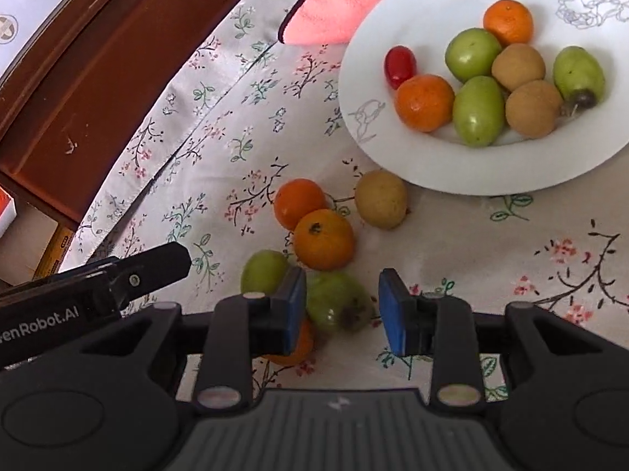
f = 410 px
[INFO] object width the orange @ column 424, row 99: 31 mm
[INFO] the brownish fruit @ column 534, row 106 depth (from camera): 170 mm
